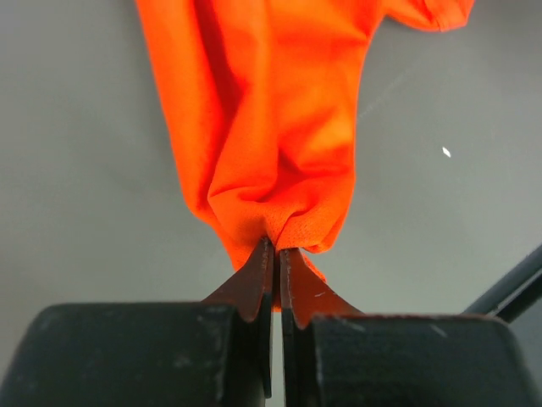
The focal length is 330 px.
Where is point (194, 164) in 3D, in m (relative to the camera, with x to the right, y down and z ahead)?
(-0.047, -0.023, 0.190)

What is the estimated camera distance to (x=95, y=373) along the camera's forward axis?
0.100ft

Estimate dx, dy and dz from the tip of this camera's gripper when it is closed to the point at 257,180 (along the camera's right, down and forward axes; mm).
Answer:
(-9, -31, 13)

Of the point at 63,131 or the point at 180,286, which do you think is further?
the point at 180,286

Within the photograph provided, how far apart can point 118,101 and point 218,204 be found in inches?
4.56

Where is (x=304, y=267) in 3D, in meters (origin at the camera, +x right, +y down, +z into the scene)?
(0.009, 0.020, 0.106)

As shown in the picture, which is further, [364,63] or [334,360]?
[364,63]

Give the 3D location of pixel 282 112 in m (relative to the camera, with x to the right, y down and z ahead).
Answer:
(0.004, -0.052, 0.187)

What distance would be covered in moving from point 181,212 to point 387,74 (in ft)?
0.564

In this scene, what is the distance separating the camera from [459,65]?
22.7 cm

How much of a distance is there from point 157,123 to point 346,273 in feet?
0.581

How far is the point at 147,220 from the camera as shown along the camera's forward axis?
0.235 meters

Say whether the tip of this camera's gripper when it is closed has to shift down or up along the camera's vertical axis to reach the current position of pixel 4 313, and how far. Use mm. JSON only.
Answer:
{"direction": "down", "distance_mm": 62}

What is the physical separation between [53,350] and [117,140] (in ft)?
0.699

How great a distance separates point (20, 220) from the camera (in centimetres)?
22.7

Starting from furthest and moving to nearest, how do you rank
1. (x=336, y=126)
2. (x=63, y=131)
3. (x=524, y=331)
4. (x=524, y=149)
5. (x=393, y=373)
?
(x=524, y=331)
(x=524, y=149)
(x=63, y=131)
(x=336, y=126)
(x=393, y=373)

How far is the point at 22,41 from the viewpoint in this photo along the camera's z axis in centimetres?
20.0

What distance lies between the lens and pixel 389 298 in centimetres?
27.0

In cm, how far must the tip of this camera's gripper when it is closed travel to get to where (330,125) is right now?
8.1

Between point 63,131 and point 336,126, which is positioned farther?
point 63,131

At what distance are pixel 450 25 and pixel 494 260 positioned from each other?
18.4 cm

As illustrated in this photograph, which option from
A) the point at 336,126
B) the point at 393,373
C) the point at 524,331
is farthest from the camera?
the point at 524,331

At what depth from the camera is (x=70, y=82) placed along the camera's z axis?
20.8 centimetres

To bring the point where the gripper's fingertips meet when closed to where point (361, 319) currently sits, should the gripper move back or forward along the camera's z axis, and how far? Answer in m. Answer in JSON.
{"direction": "back", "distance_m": 0.116}

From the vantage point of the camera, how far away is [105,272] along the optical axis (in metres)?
0.242

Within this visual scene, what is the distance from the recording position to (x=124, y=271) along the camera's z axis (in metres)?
0.243

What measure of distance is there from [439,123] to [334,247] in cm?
11.7
